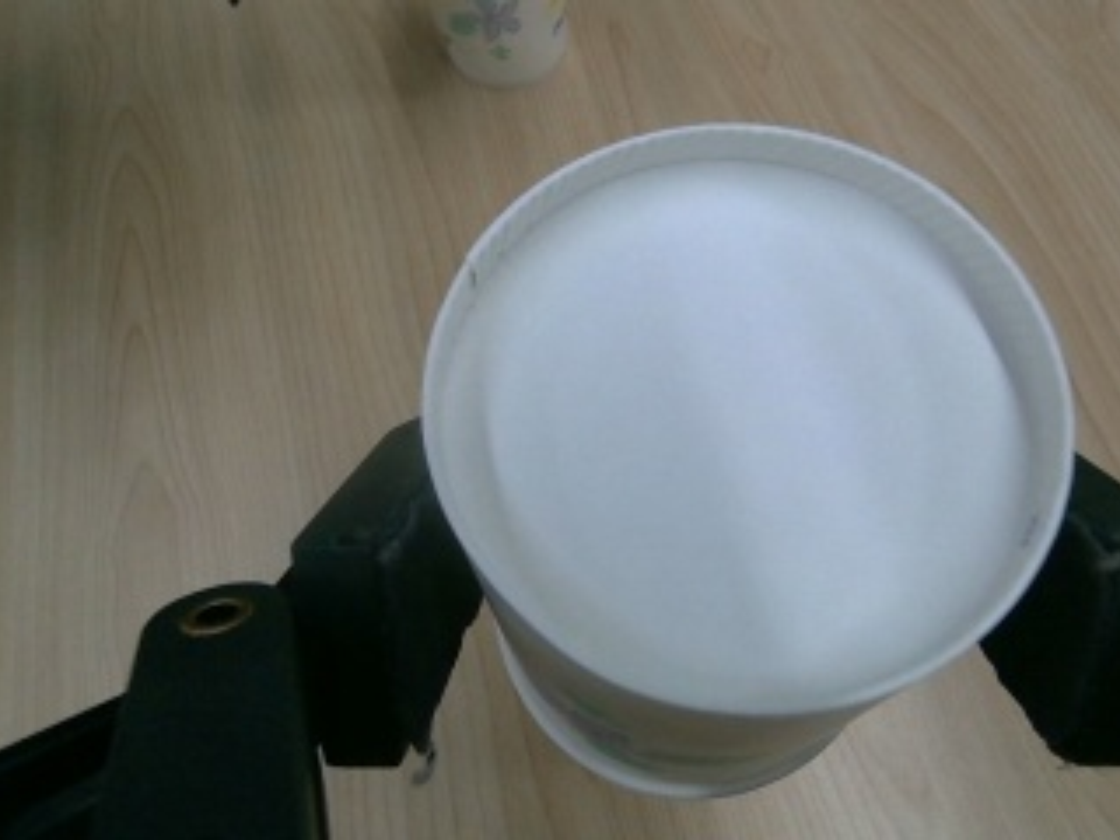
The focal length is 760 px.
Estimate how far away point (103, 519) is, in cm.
26.6
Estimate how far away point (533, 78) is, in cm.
33.7
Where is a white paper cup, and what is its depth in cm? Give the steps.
Position in the image: (505, 36)
Endpoints: (446, 43), (565, 43)
Apparent size = 565 - 446 = 119 px
Physical size: about 5.1 cm
Depth = focal length * physical size / apparent size = 760 * 5.1 / 119 = 32.6 cm
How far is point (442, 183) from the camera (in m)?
0.32
